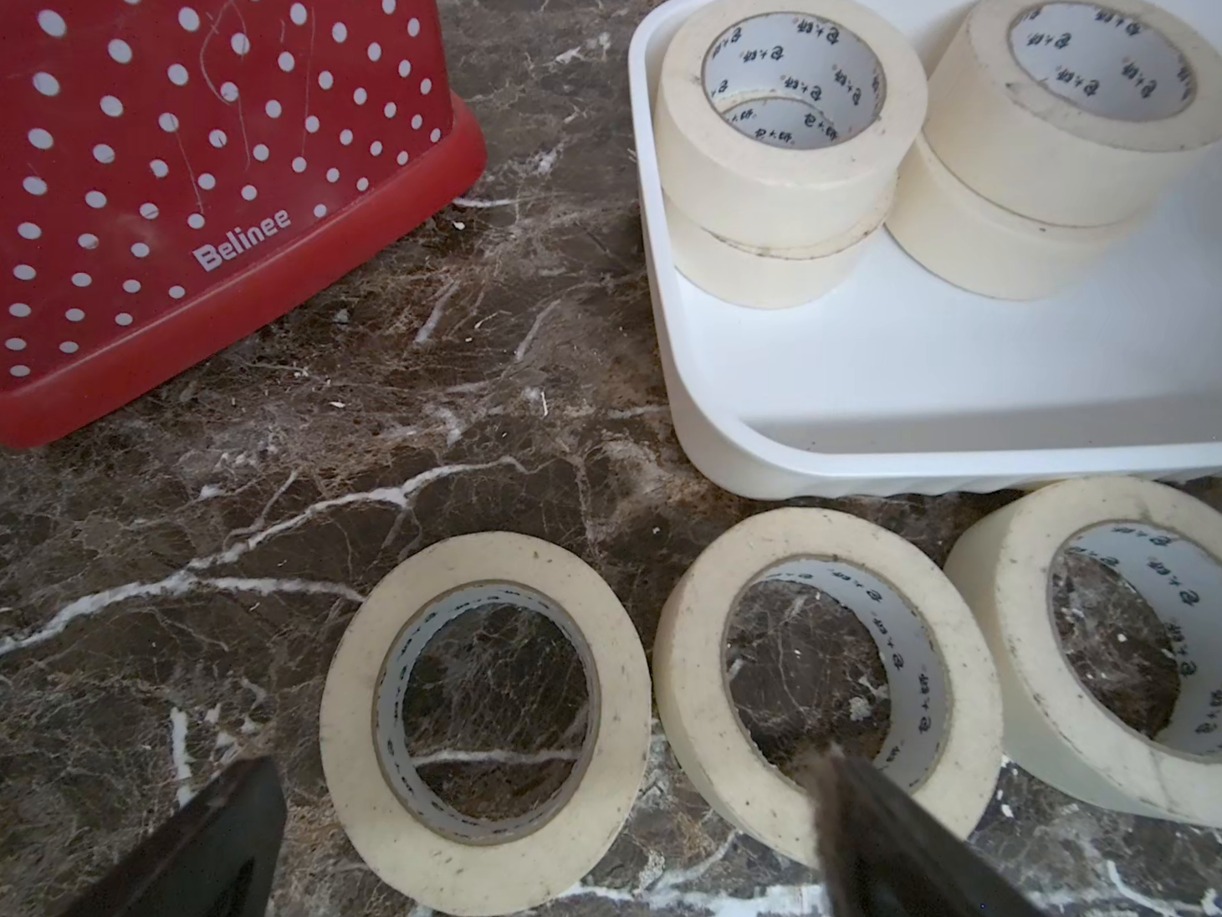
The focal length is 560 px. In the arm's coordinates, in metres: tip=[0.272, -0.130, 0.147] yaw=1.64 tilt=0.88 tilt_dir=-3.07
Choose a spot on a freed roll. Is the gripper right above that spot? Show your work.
Freed roll: pixel (1126, 75)
Going straight down, the gripper lands at: (550, 755)
Error right in the picture ≈ 0.285 m
Error up in the picture ≈ 0.283 m
Picture right, in the arm's axes = (cos(yaw), sin(yaw)) = (cos(1.64), sin(1.64)) = (-0.069, 0.998)
Picture up, in the arm's axes = (-sin(yaw), cos(yaw)) = (-0.998, -0.069)
Move = error right × picture right + error up × picture up = 0.285 × (-0.069, 0.998) + 0.283 × (-0.998, -0.069) = (-0.302, 0.265) m
Goal = tip + move = (0.272, -0.130) + (-0.302, 0.265) = (-0.030, 0.135) m
Length of the move = √((-0.302)² + 0.265²) = 0.402 m
Lined up (within 0.02 m)? 0.402 ≥ 0.02, so no
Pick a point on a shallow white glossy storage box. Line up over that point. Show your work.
Shallow white glossy storage box: pixel (1182, 368)
Going straight down, the gripper lands at: (550, 755)
Error right in the picture ≈ 0.318 m
Error up in the picture ≈ 0.162 m
Picture right, in the arm's axes = (cos(yaw), sin(yaw)) = (cos(1.64), sin(1.64)) = (-0.069, 0.998)
Picture up, in the arm's axes = (-sin(yaw), cos(yaw)) = (-0.998, -0.069)
Move = error right × picture right + error up × picture up = 0.318 × (-0.069, 0.998) + 0.162 × (-0.998, -0.069) = (-0.184, 0.306) m
Goal = tip + move = (0.272, -0.130) + (-0.184, 0.306) = (0.088, 0.176) m
Length of the move = √((-0.184)² + 0.306²) = 0.357 m
Already lined up (within 0.02 m)? 0.357 ≥ 0.02, so no
